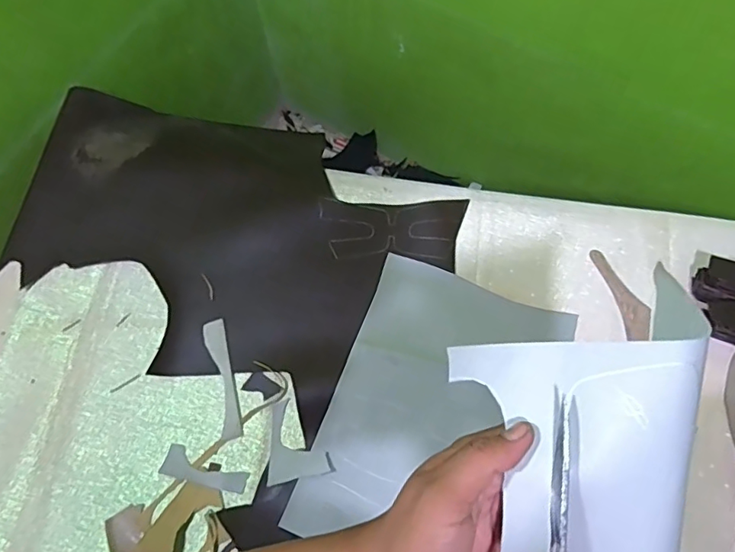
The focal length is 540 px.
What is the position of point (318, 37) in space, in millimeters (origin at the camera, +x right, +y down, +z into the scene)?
(-119, -577, 1305)

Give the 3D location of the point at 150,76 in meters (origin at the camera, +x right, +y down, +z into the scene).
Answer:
(-0.458, -0.421, 1.138)

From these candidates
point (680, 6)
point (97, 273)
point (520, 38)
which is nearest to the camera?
point (97, 273)

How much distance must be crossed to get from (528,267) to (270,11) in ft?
3.068

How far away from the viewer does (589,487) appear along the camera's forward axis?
0.301 metres

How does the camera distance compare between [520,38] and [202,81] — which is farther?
[202,81]

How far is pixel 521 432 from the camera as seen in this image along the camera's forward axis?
297 millimetres

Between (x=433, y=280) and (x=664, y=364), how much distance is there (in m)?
0.473

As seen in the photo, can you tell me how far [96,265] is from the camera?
2.511ft

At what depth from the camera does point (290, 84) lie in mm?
1517

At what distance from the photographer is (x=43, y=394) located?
714 millimetres

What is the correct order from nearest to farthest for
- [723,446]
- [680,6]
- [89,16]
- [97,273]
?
[723,446]
[97,273]
[680,6]
[89,16]

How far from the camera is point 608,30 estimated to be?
924 mm

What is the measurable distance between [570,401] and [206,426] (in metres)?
0.527

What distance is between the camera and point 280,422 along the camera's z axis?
0.697m

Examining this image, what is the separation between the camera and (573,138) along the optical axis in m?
1.198

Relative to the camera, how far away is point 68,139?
823 mm

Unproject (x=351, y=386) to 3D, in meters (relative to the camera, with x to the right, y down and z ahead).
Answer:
(-0.020, 0.143, 0.701)

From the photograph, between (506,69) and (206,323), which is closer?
(206,323)

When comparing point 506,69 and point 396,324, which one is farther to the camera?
point 506,69

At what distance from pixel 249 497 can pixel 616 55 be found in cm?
92.5

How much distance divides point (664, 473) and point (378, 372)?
444 mm

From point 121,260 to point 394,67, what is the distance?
0.799 meters
